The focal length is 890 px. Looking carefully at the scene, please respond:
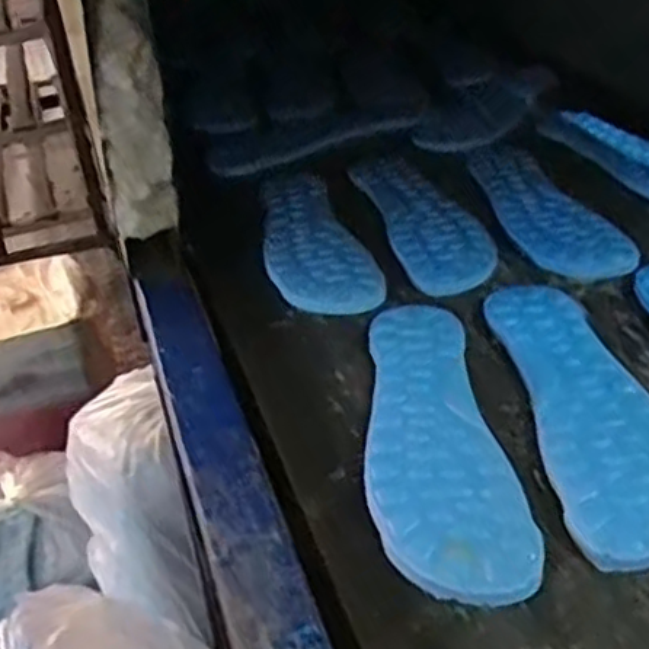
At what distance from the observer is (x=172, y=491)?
928 mm

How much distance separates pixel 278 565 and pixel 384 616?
5.8 cm

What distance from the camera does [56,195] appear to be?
2548mm

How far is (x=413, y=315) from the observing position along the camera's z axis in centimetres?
62.9

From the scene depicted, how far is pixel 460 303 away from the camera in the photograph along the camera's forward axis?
0.652m

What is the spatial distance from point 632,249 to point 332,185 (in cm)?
27.6

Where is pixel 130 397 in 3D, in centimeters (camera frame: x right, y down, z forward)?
(-22.6, 8.4, 104.1)

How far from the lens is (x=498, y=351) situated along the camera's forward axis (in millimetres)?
602

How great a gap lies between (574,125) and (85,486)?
0.665 m

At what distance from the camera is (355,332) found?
2.109 ft

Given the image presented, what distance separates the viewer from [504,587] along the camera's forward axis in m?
0.435

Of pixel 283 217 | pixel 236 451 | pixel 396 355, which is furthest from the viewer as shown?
pixel 283 217

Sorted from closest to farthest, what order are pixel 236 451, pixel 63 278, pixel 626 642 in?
pixel 626 642
pixel 236 451
pixel 63 278

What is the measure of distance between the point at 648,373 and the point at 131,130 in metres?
0.397

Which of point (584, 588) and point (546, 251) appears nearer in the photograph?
point (584, 588)

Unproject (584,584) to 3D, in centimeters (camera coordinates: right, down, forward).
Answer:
(12.4, 12.3, 43.6)

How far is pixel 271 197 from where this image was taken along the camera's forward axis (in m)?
0.812

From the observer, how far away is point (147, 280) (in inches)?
28.29

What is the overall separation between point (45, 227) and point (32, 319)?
2.579 ft

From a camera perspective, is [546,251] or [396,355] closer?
[396,355]

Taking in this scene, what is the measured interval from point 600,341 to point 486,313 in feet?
0.261

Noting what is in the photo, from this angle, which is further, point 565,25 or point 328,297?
point 565,25

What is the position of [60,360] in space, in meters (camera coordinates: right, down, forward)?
(-0.411, 0.054, 1.390)
